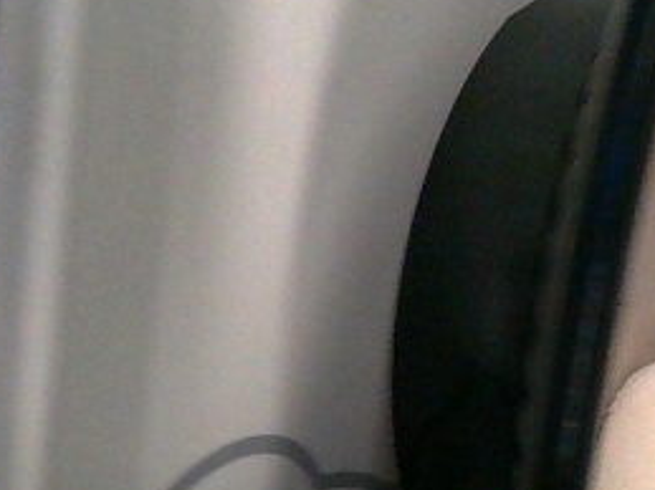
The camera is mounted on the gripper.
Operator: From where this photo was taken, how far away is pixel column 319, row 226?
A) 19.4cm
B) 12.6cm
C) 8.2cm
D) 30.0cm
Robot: B
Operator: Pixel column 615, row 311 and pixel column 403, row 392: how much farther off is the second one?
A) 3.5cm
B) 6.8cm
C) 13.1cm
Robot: B
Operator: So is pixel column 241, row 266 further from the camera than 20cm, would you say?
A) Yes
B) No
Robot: B
